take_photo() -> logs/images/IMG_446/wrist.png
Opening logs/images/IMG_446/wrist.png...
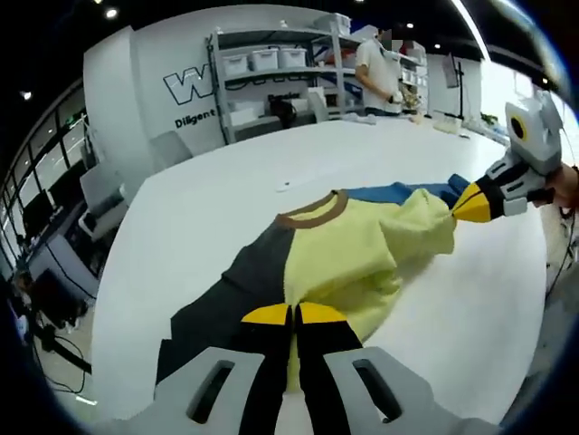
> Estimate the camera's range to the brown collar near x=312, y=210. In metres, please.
0.326 meters
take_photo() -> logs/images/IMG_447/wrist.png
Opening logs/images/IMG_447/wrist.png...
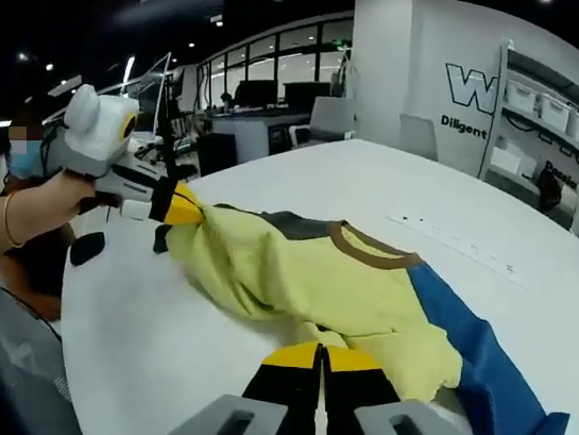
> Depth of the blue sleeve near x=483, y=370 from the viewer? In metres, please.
0.118 meters
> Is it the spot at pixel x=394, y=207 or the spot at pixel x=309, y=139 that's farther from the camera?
the spot at pixel x=309, y=139
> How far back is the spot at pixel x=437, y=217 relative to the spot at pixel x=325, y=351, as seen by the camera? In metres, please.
0.287 meters
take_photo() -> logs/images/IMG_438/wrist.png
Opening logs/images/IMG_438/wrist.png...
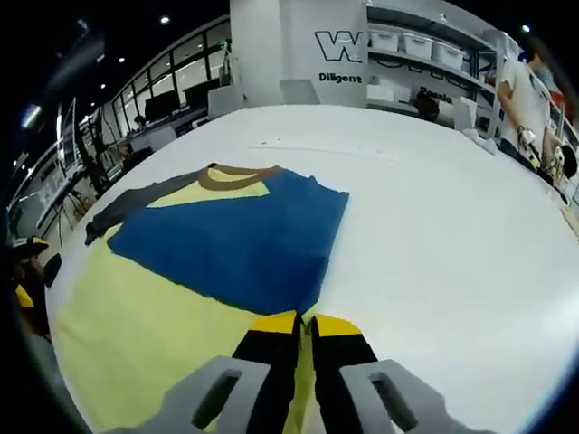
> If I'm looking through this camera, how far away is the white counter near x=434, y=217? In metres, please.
0.184 meters
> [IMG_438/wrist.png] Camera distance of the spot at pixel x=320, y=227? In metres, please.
0.171 meters
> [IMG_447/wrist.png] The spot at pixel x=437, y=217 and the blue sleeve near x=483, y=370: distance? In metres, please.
0.323 meters
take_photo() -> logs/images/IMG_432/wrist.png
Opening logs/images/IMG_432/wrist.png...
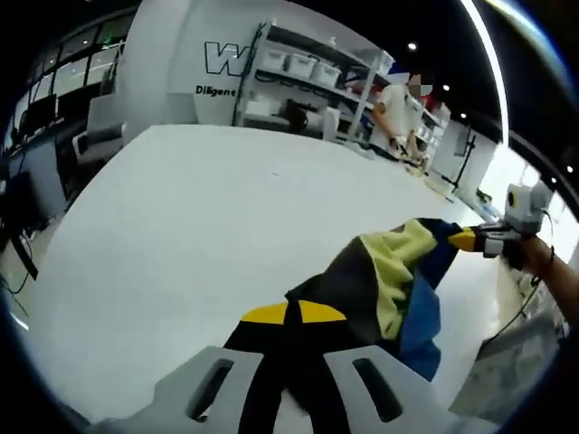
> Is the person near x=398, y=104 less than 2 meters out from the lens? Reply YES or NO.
YES
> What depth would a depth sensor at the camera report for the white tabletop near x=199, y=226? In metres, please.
0.258 meters
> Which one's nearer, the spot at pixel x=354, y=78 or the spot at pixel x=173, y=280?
the spot at pixel x=173, y=280
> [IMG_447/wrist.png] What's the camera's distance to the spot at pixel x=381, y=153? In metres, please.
0.799 meters
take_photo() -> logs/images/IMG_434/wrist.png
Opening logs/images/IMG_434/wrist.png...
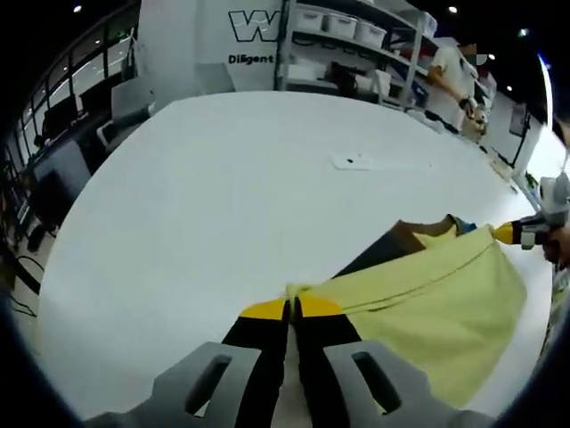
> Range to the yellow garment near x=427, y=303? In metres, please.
0.111 meters
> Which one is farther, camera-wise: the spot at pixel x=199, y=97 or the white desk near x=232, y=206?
the spot at pixel x=199, y=97
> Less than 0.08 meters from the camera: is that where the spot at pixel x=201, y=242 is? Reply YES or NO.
NO
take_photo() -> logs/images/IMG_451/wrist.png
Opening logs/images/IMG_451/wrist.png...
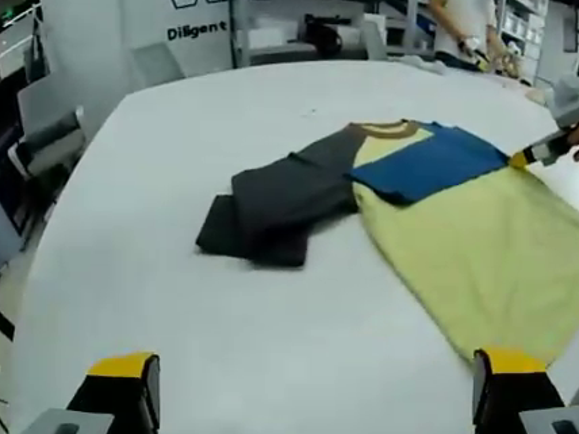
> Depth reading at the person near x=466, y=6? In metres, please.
1.033 meters
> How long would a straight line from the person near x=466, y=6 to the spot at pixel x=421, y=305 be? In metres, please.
1.720 meters
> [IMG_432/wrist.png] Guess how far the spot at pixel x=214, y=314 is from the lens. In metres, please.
0.163 meters
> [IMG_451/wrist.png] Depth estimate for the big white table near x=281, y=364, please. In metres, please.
0.176 meters
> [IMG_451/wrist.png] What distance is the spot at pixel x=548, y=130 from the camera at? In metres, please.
0.576 meters
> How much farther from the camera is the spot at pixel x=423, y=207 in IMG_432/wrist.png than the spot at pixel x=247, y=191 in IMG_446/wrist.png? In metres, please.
0.214 meters
